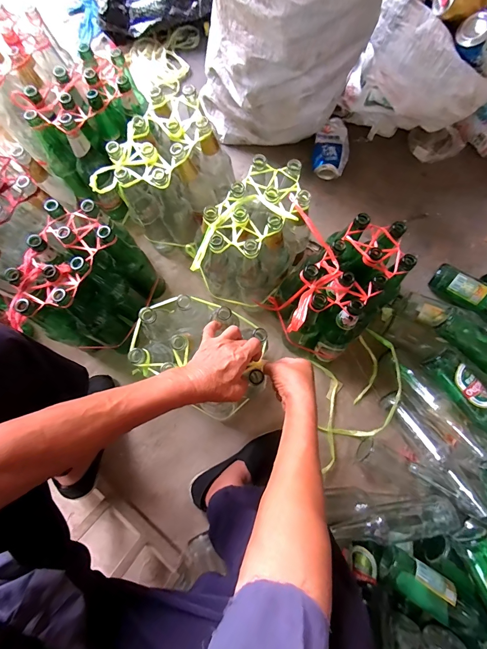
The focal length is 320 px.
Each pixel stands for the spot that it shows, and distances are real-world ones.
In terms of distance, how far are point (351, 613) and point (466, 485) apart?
0.466m

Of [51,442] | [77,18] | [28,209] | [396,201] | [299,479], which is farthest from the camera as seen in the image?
[77,18]

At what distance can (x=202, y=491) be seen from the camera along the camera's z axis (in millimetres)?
656

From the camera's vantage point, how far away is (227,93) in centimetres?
73.6

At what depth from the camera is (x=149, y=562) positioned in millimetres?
681

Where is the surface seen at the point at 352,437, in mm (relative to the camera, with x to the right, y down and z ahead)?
(254, 264, 748)

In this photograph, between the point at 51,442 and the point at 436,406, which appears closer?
the point at 51,442

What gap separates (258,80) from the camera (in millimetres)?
626

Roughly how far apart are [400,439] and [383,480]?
0.103 metres

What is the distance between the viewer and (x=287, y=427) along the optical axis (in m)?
0.442

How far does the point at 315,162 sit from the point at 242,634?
0.870 meters

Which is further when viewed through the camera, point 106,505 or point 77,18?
point 77,18

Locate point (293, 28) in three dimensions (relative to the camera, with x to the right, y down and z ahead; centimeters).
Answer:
(8.0, -47.0, 50.9)

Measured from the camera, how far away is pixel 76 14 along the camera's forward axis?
94.4 centimetres

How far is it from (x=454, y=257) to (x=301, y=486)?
0.743m

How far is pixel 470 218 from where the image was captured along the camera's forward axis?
824mm

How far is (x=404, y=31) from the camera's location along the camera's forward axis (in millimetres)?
654

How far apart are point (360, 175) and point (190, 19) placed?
2.055 ft

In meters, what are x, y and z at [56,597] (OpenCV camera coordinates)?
(-0.197, 0.289, 0.338)

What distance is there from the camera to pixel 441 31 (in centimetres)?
63.6

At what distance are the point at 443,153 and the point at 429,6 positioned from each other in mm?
318

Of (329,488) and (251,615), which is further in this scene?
(329,488)

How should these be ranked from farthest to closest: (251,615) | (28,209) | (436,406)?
(28,209)
(436,406)
(251,615)
